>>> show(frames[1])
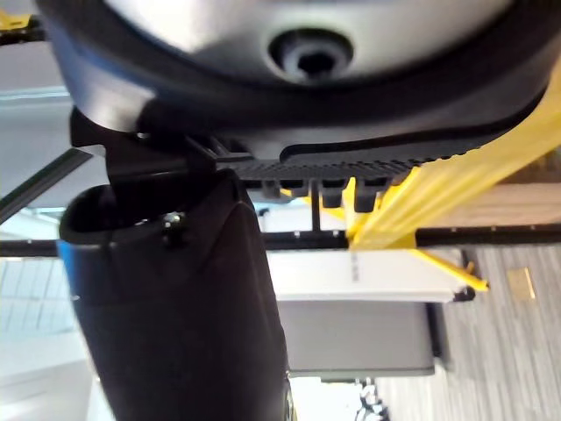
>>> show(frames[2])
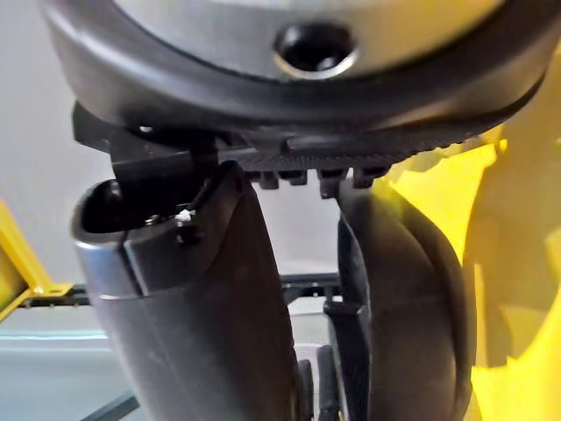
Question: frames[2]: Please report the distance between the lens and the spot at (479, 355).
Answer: Approx. 4.2 inches

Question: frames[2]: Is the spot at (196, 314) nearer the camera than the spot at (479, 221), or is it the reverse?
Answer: The spot at (196, 314)

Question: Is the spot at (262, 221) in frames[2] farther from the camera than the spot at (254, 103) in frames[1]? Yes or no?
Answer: Yes

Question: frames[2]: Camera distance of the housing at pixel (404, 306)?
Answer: Approx. 4.1 inches

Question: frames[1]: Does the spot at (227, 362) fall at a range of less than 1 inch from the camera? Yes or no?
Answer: No

